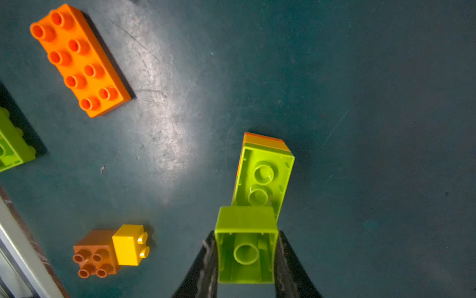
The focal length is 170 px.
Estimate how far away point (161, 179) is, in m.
0.156
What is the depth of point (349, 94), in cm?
13.7
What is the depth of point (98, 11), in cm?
12.3
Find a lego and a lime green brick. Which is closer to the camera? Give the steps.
Lego: pixel (62, 31), depth ≈ 11.6 cm
Lime green brick: pixel (247, 228), depth ≈ 8.6 cm
Comparison: 8.6 < 11.6
Answer: lime green brick
